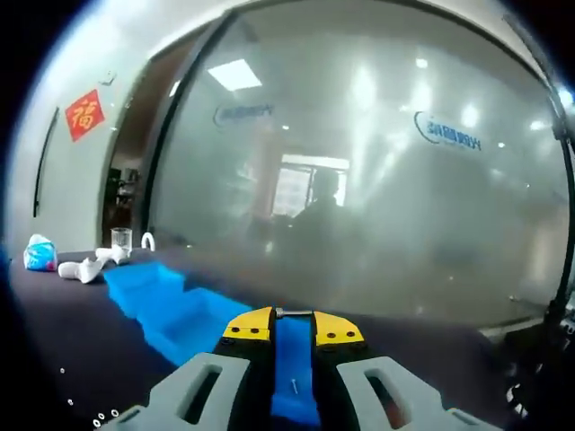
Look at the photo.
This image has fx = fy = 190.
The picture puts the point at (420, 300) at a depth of 397 mm.
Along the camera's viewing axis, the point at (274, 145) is 494 mm out.
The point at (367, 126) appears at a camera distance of 431 mm.
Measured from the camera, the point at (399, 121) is 408 mm away.
